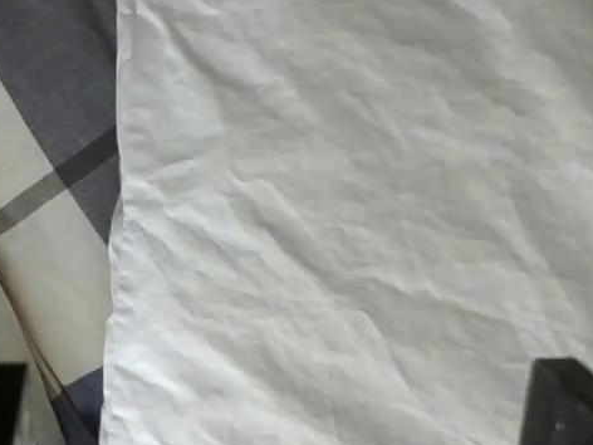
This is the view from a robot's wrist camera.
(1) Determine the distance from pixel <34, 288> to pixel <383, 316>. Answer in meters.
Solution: 0.151m
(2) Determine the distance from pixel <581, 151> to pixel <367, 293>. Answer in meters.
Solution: 0.076m
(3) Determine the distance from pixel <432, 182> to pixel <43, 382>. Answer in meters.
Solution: 0.192m
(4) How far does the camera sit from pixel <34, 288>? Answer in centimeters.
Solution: I'd estimate 37.4cm.
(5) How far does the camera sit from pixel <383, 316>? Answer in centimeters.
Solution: The camera is 31.0cm from pixel <383, 316>.
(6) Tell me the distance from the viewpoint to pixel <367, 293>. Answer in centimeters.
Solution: I'd say 30.8cm.
